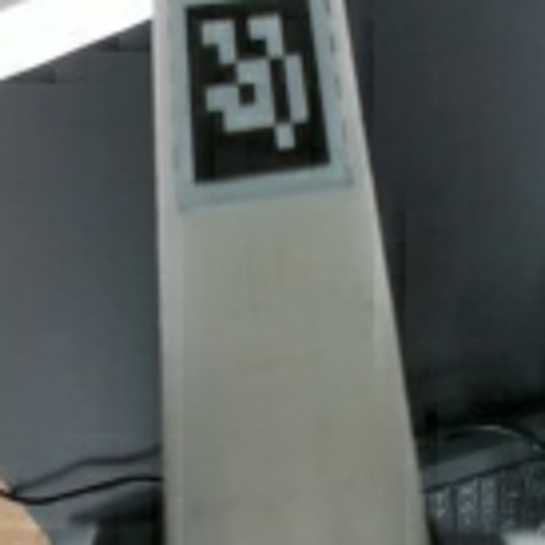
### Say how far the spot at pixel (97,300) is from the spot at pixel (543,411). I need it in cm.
approx. 35.5 cm

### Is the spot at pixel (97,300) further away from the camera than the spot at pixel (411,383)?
no

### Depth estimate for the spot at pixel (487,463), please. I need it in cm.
approx. 52.7 cm

